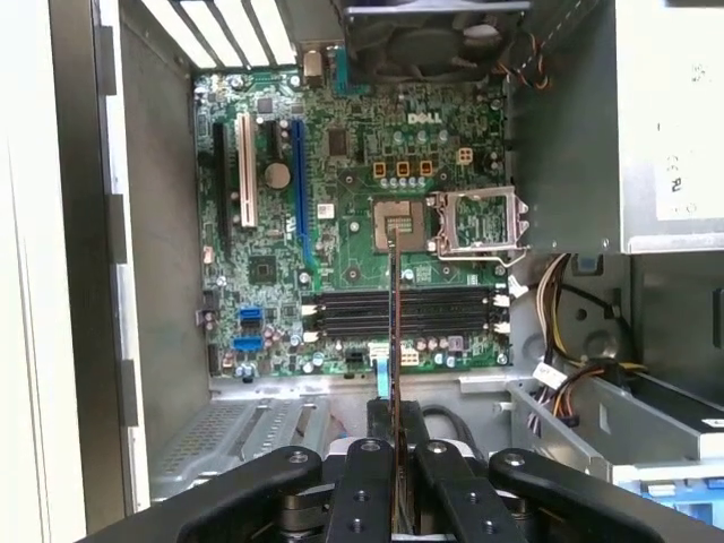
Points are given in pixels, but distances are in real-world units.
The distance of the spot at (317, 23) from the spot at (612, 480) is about 31.1 cm.
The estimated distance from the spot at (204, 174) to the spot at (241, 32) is 11.1 cm.
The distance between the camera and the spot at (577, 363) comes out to 34.8 cm.
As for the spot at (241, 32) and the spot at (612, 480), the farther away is the spot at (241, 32).
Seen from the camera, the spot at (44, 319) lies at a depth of 36.8 cm.
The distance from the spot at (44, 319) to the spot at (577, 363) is 43.5 cm.
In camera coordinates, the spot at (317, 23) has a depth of 28.2 cm.
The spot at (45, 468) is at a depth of 37.6 cm.
